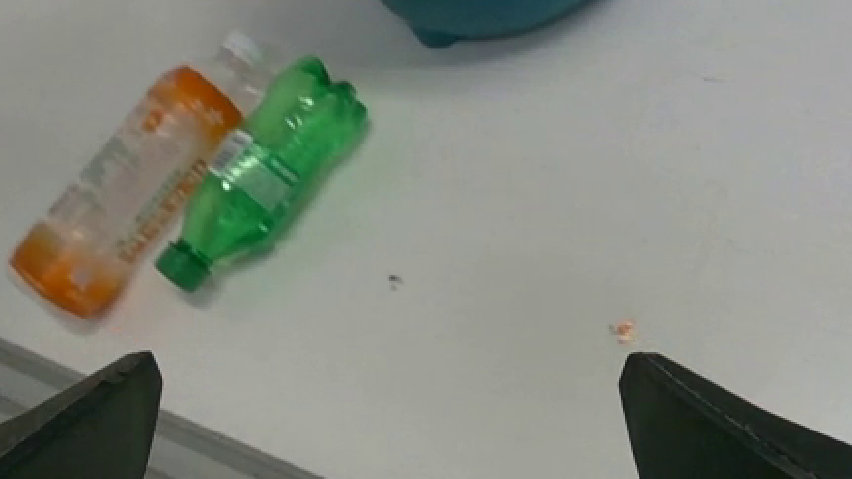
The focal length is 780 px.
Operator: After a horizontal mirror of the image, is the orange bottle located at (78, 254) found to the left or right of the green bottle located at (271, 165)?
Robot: right
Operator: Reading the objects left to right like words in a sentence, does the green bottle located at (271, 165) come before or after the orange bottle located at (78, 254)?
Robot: after
